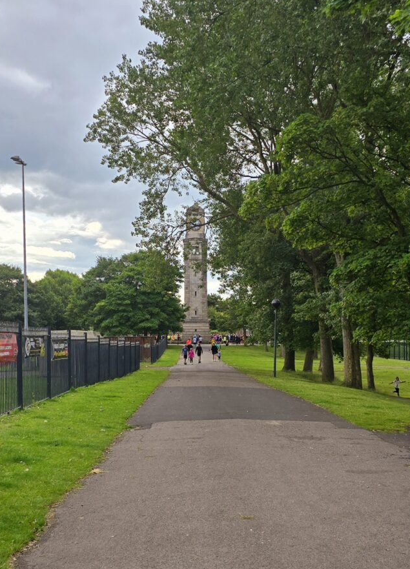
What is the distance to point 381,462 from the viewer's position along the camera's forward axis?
801cm

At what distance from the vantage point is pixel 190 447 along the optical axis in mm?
9035

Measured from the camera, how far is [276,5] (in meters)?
15.1

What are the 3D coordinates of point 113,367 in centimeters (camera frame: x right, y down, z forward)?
(-401, 366, 2546)

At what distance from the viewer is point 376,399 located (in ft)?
60.5

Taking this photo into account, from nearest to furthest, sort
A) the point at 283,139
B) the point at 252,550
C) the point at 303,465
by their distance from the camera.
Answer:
the point at 252,550 → the point at 303,465 → the point at 283,139

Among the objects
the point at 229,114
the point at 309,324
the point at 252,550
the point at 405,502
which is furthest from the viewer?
the point at 309,324

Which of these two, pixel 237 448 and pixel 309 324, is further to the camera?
pixel 309 324

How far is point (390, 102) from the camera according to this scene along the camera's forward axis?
47.8ft

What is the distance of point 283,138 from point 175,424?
783 centimetres

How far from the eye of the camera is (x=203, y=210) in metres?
30.0

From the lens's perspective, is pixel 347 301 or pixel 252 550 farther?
pixel 347 301

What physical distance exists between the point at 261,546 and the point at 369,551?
833 mm

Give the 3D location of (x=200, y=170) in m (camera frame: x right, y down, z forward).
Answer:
(-0.21, -5.26, 26.77)

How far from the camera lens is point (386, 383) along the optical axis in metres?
40.1

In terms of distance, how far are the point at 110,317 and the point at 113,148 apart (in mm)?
35856

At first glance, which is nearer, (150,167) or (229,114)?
(229,114)

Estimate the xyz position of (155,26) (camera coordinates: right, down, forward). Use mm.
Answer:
(-2124, -11006, 24597)

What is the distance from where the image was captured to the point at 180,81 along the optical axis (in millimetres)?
21149

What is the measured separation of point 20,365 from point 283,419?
5820 millimetres

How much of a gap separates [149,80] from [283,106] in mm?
9411

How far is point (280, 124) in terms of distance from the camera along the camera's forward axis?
67.5 ft

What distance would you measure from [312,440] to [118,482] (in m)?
4.01
